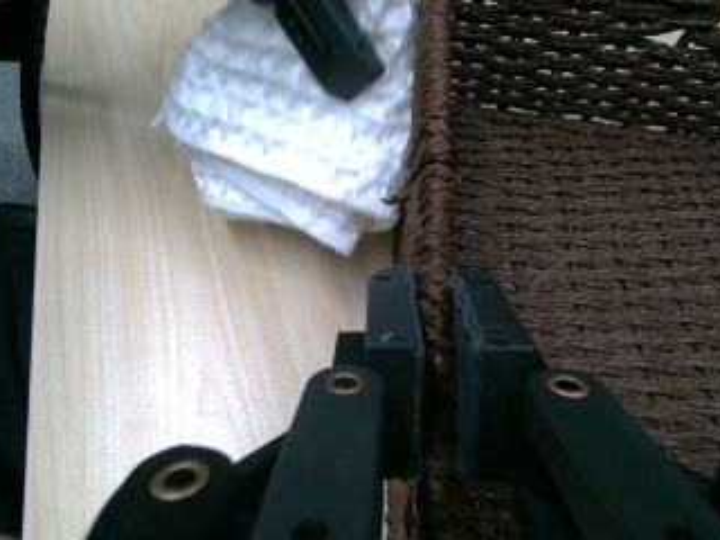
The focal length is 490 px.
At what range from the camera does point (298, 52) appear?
0.175m

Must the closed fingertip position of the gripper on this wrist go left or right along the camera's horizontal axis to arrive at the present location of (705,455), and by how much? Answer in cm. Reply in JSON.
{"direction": "right", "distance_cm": 12.2}

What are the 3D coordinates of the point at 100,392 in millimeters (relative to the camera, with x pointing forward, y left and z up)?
(203, 106, -50)

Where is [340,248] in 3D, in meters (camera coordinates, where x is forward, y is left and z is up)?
(0.208, 0.008, 0.009)

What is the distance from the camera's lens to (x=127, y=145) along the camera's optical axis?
28.3 cm

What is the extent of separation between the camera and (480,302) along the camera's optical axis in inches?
3.37

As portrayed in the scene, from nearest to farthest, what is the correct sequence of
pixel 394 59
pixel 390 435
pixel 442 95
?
pixel 390 435, pixel 442 95, pixel 394 59

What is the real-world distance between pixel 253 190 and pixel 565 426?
0.564 feet

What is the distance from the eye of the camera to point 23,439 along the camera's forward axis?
27.3cm

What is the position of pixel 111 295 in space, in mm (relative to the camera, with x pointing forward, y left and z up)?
(228, 114, -12)

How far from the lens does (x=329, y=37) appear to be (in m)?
0.162

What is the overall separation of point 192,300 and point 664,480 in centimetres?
20.9

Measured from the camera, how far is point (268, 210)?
211 mm

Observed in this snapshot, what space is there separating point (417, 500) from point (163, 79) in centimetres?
31.5

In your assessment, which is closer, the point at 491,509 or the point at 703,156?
the point at 491,509

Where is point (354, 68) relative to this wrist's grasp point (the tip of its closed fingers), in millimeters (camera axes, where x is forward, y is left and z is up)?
(55, 15, 75)

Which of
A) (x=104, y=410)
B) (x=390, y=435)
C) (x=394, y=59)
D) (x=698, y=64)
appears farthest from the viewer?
(x=698, y=64)

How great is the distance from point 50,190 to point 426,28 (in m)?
0.212

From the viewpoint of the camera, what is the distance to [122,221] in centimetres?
25.2

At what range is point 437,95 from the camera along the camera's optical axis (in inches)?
5.92

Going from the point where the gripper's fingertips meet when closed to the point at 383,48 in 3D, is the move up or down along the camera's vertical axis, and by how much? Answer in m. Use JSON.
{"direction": "up", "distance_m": 0.084}

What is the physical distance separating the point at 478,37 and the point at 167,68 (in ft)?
0.655

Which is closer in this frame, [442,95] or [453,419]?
[453,419]

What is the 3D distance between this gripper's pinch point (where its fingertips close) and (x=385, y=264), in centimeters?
13.0

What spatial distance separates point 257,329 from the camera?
0.220 m

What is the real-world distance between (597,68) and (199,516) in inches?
11.57
